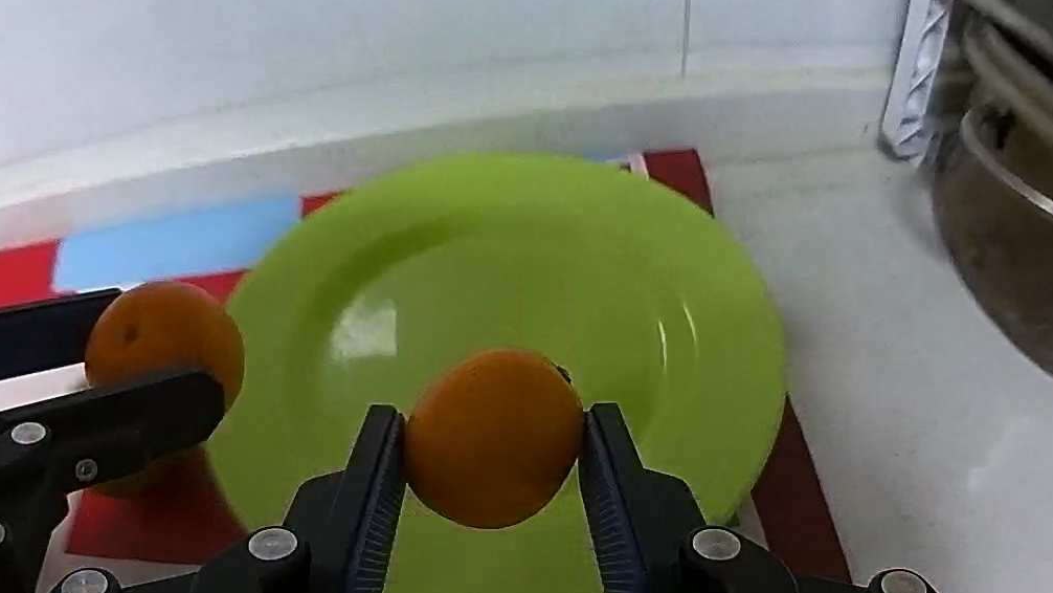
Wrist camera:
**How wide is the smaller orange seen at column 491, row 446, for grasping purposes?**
3.0 cm

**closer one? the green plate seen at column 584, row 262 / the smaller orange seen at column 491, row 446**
The smaller orange

